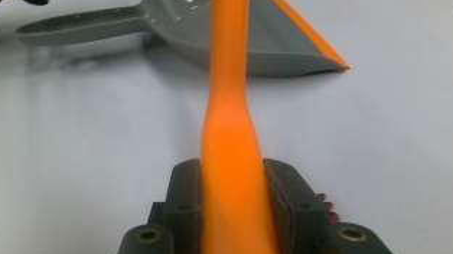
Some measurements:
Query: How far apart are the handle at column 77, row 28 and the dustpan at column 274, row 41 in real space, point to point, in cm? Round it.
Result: About 17 cm apart.
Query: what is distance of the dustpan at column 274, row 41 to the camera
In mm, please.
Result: Somewhere near 278 mm.
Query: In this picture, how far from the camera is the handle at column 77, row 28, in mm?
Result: Roughly 248 mm.
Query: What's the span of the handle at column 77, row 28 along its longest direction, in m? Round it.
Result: That's around 0.10 m.
